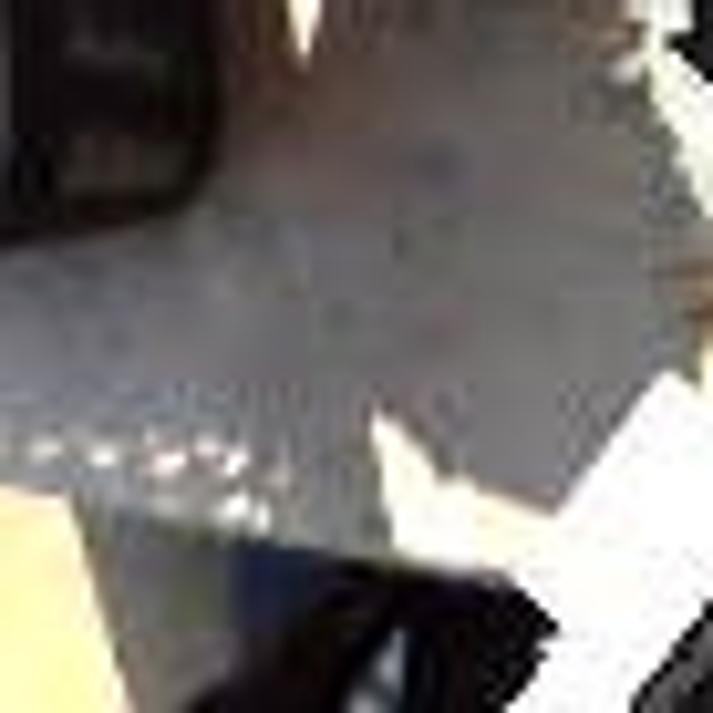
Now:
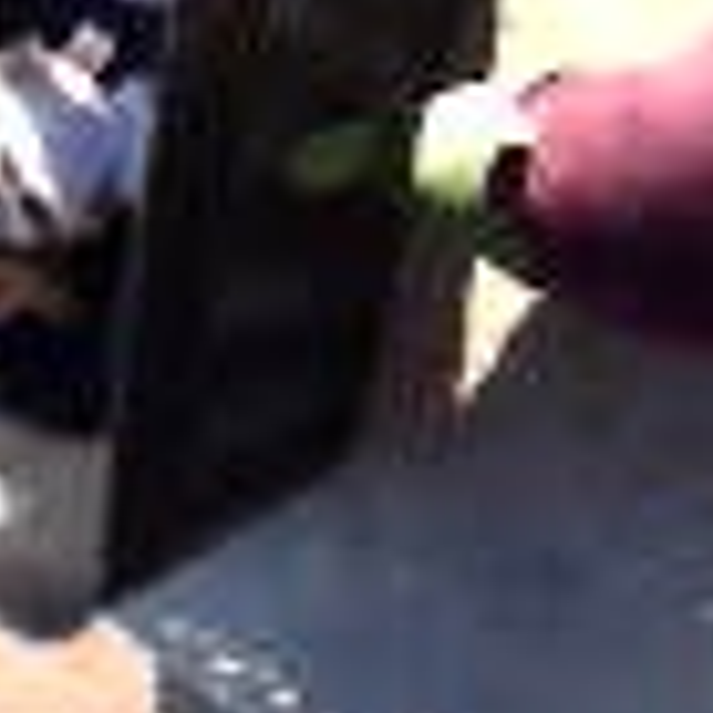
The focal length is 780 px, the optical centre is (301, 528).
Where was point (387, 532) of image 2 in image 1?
[276, 215]
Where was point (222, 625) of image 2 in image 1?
[155, 421]
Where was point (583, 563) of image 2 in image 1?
[458, 147]
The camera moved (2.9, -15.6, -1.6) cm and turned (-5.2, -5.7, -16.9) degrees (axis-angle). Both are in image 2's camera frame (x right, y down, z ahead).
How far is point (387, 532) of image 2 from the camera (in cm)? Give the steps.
In image 1: (276, 215)
Lens distortion: too large to triangulate
Depth ≈ 32.0 cm
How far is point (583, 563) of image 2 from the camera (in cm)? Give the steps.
In image 1: (458, 147)
Lens distortion: too large to triangulate
Depth ≈ 27.3 cm
